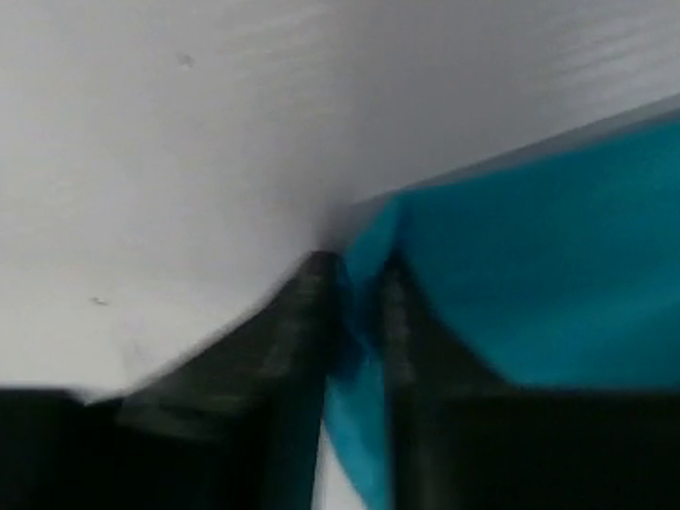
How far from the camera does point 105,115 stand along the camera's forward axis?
0.13 metres

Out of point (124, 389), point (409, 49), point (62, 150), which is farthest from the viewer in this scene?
point (124, 389)

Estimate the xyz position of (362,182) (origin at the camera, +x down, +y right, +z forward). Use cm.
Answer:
(-1.4, 0.4, 13.7)

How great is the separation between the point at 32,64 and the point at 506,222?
0.292 feet

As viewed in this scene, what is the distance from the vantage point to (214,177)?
0.14m

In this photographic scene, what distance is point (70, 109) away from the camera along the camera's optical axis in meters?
0.13

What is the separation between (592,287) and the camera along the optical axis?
0.14 m

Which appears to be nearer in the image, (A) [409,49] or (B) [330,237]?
(A) [409,49]

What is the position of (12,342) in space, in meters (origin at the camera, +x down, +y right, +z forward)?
(0.020, -0.076, 0.176)

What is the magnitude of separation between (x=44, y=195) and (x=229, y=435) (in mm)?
100

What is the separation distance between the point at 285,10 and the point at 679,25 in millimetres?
63

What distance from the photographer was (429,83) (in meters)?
0.12

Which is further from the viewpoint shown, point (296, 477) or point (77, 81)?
point (77, 81)

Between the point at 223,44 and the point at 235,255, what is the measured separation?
1.83 inches

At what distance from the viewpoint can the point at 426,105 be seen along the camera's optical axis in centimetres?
12.5

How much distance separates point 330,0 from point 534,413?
94 mm

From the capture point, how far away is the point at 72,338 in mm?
173

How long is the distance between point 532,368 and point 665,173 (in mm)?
49

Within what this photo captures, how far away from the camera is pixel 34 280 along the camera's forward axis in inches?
6.39

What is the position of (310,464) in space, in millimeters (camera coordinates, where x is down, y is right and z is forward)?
(34, -5, 123)

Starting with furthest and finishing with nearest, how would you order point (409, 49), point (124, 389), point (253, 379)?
point (124, 389) → point (409, 49) → point (253, 379)

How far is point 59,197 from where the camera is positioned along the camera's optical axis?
147mm

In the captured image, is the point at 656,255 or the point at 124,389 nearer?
the point at 656,255
